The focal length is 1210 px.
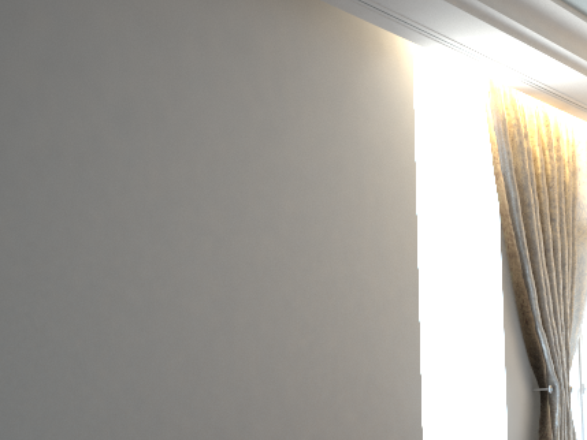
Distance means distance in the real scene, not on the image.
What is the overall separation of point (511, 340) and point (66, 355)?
5.05 meters

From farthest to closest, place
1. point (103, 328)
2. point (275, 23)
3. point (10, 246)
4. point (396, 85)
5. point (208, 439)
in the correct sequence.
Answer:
point (396, 85)
point (275, 23)
point (208, 439)
point (103, 328)
point (10, 246)

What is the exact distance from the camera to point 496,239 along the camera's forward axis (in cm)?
1056

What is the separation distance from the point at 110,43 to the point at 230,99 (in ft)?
3.43

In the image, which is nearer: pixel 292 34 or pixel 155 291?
pixel 155 291

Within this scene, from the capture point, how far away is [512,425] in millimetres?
10343

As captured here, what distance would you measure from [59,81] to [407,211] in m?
3.49

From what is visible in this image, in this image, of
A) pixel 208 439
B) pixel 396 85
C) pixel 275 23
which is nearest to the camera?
pixel 208 439

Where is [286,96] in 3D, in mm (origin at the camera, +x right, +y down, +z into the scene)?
(-42, -842, 8301)

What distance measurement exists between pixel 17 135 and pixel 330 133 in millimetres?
2809

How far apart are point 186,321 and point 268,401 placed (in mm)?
897

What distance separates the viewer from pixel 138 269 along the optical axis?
701 centimetres

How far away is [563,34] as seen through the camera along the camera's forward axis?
9.59m

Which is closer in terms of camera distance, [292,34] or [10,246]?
[10,246]

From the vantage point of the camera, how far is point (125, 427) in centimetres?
679

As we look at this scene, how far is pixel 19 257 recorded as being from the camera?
20.8ft

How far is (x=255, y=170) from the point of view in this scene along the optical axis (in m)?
7.95

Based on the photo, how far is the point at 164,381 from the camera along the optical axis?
708 centimetres

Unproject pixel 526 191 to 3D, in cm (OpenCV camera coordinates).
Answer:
(207, -25, 1070)

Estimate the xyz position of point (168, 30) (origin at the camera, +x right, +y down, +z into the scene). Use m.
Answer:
(-0.75, -1.14, 7.44)

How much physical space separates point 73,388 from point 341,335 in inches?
97.7

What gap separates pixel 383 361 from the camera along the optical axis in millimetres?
8883

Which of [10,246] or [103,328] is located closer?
[10,246]
